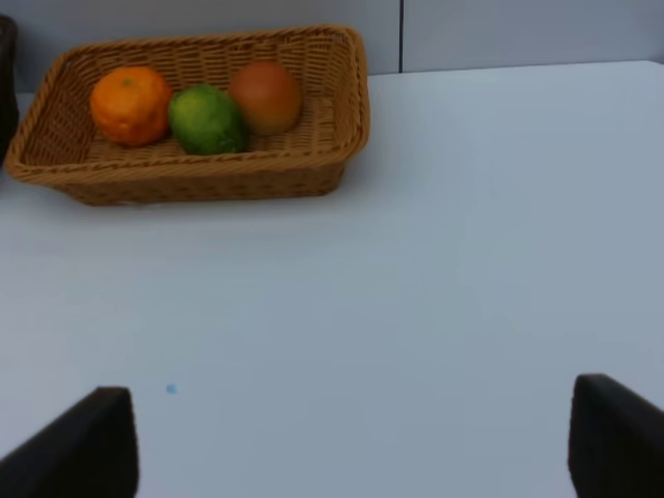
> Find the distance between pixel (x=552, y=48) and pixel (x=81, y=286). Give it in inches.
about 19.9 inches
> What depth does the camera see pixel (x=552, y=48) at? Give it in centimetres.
about 64.3 centimetres
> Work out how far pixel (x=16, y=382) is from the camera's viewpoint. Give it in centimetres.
about 44.2 centimetres
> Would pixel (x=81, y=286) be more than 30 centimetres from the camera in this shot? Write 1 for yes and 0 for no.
1
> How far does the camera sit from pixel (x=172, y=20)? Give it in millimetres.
about 622 millimetres
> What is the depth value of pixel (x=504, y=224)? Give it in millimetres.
about 508 millimetres
